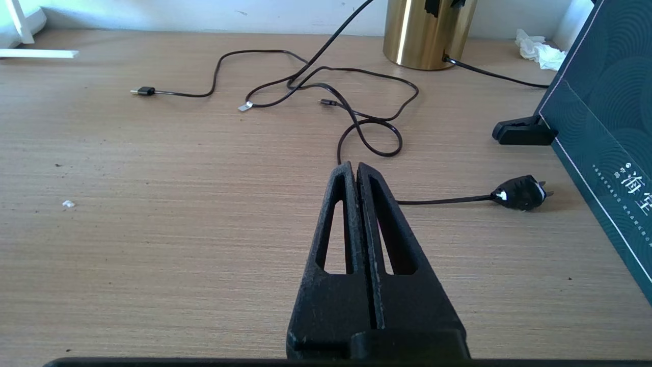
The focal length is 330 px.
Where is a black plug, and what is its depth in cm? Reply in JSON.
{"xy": [521, 194], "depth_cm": 30.1}
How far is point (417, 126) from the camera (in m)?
0.388
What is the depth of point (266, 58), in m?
0.492
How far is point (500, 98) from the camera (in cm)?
42.8
